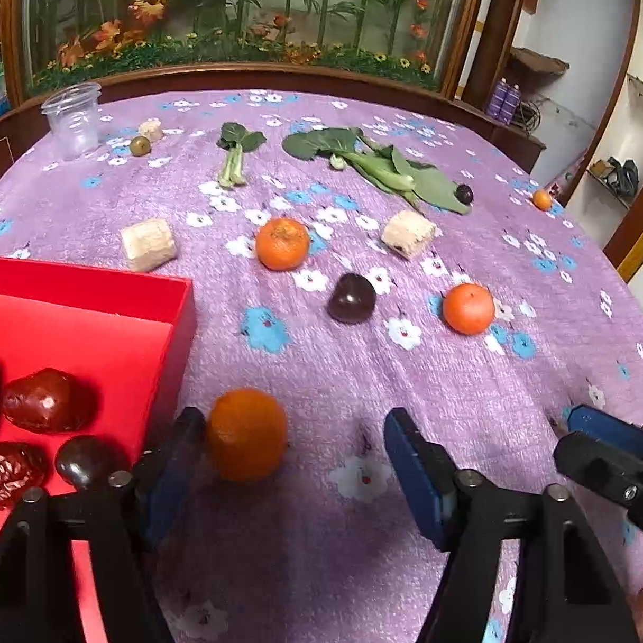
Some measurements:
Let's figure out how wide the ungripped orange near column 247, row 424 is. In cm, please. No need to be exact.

~3 cm.

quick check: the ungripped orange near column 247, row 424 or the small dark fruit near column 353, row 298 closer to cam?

The ungripped orange.

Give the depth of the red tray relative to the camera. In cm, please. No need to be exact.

~15 cm.

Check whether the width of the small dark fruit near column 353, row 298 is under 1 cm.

Nope.

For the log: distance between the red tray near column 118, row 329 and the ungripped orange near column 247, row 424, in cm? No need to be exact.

~10 cm.

